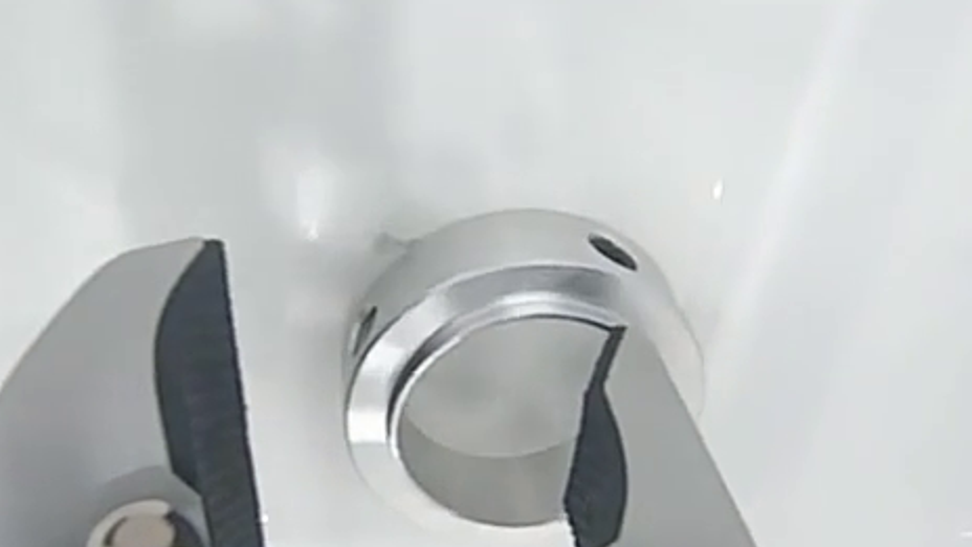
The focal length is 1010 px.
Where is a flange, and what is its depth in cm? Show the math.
Pixel: (470, 351)
Edge pixels: (365, 476), (641, 254)
Size in the image = sqrt((641 - 365)^2 + (476 - 254)^2) = 354 px
True size: about 4.5 cm
Distance = focal length * true size / size in the image = 1010 * 4.5 / 354 = 12.8 cm
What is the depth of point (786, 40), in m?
0.114
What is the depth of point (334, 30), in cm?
11.0
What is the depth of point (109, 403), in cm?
9.7
